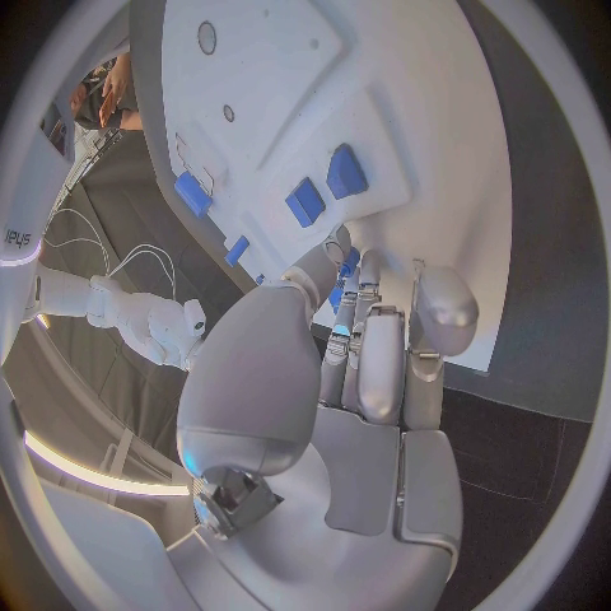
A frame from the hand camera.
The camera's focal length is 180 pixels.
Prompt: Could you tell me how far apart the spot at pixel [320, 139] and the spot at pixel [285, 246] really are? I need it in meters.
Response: 0.118 m.

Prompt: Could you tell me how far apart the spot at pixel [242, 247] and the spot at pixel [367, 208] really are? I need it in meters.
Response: 0.185 m.

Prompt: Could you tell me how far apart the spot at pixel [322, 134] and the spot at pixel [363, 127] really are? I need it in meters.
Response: 0.023 m.

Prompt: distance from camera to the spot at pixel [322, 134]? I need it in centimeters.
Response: 7.4 cm.

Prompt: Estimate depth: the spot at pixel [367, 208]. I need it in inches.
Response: 3.6 in.

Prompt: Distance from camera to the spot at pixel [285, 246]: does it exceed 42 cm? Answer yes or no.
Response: No.

